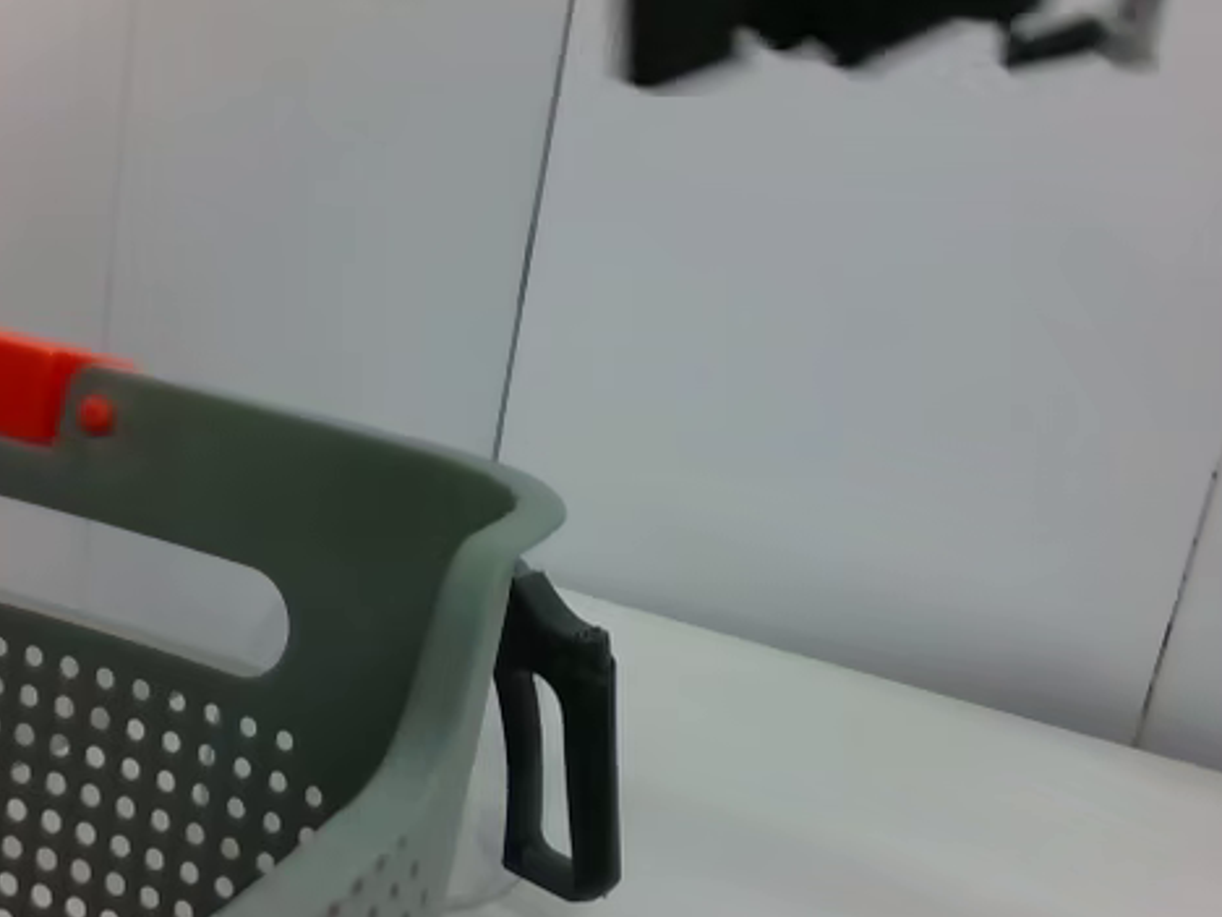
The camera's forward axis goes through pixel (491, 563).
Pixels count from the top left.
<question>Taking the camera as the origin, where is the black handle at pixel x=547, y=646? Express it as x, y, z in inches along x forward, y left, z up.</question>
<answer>(19.9, -0.7, -1.0)</answer>
